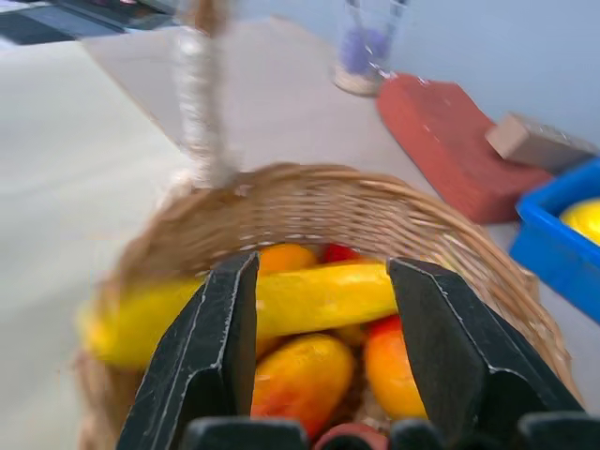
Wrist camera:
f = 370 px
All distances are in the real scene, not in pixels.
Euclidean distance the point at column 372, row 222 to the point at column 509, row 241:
20.6 cm
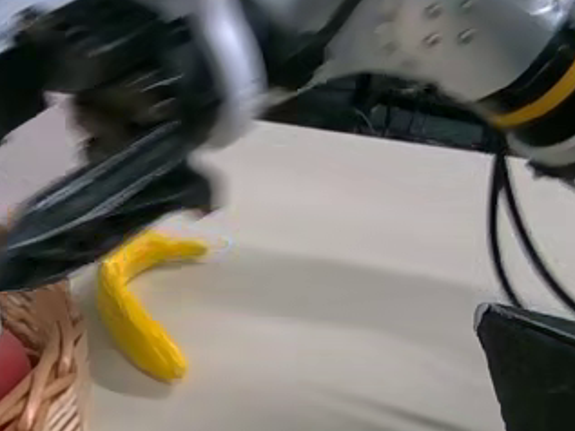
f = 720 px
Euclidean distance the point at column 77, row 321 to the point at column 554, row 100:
19.6 cm
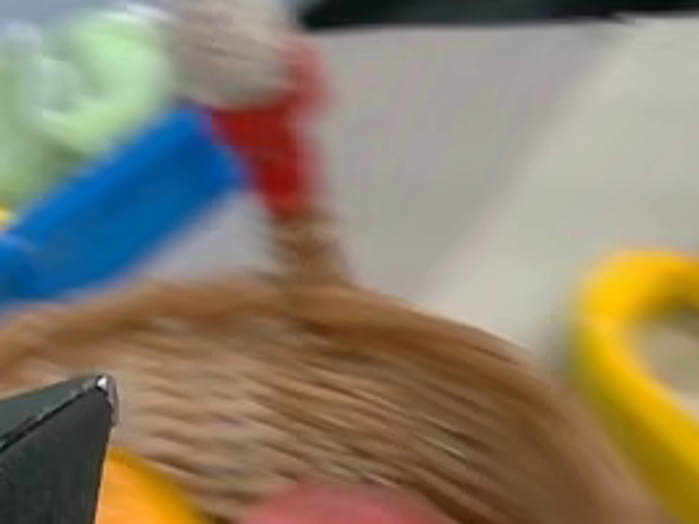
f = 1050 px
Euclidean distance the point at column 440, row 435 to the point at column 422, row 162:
32.2 cm
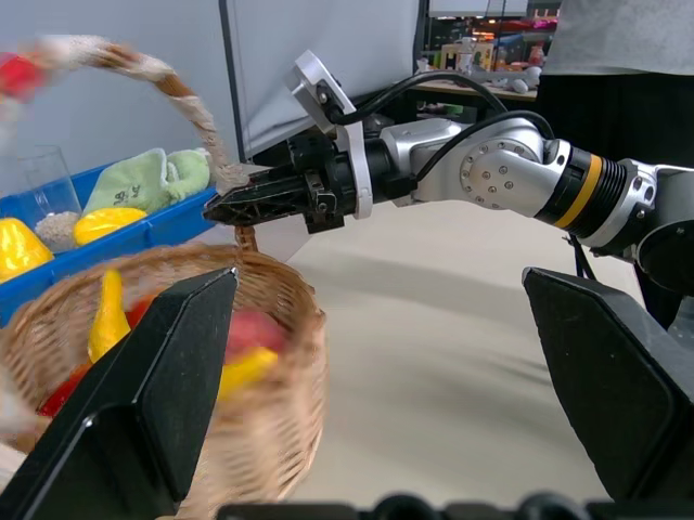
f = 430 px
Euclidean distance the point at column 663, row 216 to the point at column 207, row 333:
29.6 cm
